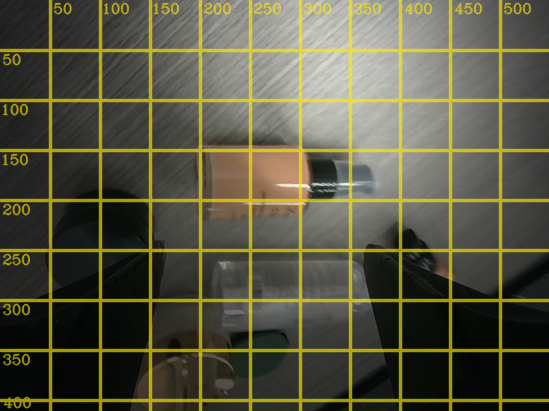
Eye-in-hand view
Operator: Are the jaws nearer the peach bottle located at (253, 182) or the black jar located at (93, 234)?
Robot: the peach bottle
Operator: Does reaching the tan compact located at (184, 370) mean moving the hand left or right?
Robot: left
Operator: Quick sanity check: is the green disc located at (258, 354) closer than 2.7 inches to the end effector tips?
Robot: nope
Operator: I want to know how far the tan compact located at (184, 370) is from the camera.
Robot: 7.3 inches
